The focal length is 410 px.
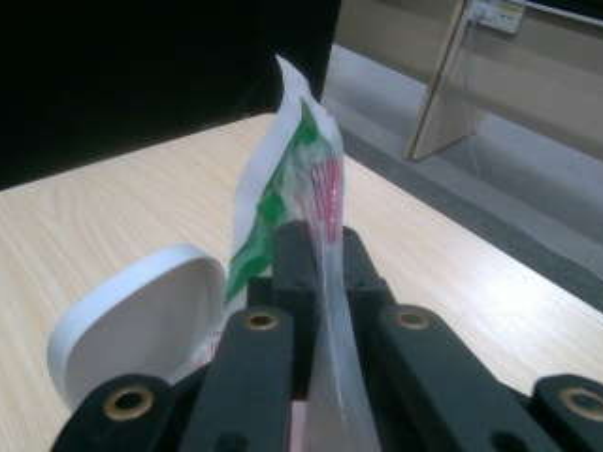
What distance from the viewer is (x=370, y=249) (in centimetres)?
43.6

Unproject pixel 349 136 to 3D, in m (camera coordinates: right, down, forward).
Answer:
(0.233, -0.442, 2.044)

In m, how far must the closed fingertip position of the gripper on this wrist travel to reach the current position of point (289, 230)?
0.008

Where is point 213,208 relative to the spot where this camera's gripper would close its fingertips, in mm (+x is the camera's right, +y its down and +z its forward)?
(-98, -26, 333)

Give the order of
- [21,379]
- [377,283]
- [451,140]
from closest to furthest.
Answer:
1. [377,283]
2. [21,379]
3. [451,140]

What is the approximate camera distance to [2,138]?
28.43 inches

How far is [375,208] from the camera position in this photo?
492mm

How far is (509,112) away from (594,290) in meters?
0.696

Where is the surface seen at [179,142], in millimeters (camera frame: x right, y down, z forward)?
(-162, -112, 535)

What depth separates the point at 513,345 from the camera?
0.368 m

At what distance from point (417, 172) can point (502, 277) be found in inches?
59.38

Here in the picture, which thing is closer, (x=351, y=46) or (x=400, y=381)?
(x=400, y=381)

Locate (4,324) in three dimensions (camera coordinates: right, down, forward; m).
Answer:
(-0.235, 0.078, 0.306)

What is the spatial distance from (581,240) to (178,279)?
1914 mm

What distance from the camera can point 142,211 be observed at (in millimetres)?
424

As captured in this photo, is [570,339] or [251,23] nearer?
[570,339]

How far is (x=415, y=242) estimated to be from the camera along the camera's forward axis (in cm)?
45.5

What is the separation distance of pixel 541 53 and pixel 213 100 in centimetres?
110.7

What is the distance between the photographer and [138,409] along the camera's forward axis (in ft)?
0.179

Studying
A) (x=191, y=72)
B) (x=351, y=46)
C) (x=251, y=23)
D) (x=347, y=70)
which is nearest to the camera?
(x=191, y=72)

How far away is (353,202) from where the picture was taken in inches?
19.47

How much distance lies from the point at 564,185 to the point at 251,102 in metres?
1.579

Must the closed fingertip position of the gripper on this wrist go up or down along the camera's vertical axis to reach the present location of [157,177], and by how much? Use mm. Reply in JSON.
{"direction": "up", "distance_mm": 63}

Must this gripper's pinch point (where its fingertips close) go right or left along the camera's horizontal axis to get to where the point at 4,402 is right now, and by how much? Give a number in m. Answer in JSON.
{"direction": "left", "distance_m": 0.203}

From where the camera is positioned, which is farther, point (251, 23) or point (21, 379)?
point (251, 23)

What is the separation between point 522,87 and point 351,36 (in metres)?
0.753

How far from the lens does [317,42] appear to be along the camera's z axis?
1.292 m
